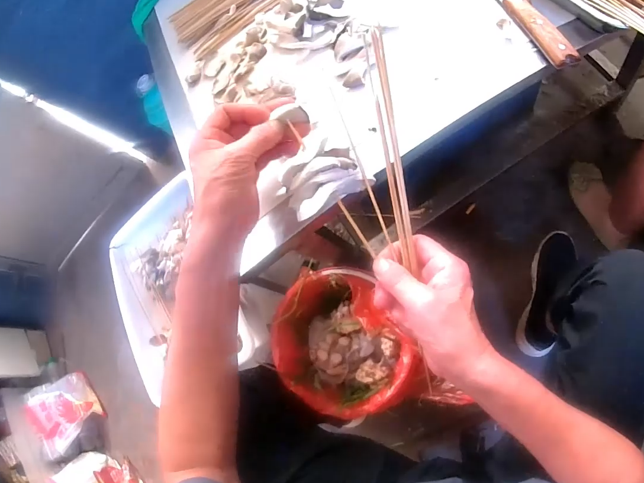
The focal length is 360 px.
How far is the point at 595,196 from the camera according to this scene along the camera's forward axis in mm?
626

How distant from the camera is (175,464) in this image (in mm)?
272

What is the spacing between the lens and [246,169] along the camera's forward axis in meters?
0.29

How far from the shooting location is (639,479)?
174 millimetres

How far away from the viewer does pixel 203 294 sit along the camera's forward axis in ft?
0.94

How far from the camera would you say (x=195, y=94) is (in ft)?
1.48

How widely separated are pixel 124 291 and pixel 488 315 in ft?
2.50

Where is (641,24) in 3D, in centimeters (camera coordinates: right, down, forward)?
(30.0, -23.7, 20.7)

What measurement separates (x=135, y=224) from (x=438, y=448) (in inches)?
31.42

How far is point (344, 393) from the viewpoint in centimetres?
57.8

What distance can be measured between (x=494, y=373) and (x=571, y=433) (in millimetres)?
92

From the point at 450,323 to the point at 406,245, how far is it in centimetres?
7.5

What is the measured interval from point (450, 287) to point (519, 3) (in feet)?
1.06

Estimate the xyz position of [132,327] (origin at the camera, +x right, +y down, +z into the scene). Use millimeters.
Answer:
(-377, 154, 627)

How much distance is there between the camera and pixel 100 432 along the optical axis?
1.02 meters

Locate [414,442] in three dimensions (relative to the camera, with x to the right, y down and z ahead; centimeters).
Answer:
(19.0, 44.3, 69.4)

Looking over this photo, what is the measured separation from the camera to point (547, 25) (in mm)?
274
